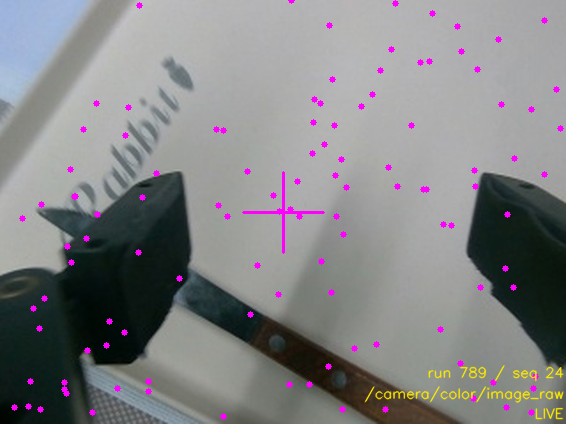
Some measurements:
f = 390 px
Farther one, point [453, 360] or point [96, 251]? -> point [453, 360]
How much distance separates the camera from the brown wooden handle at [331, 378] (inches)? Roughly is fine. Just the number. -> 6
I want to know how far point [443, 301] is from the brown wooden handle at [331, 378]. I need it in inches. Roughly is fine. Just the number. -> 2
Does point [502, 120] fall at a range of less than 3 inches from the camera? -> no
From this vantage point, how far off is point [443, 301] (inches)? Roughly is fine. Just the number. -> 6
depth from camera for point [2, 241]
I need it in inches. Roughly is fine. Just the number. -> 7
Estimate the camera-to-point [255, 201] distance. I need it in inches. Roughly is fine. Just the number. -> 7
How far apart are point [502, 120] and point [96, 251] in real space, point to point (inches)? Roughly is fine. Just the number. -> 7
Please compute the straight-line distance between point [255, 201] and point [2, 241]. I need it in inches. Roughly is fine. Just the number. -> 4
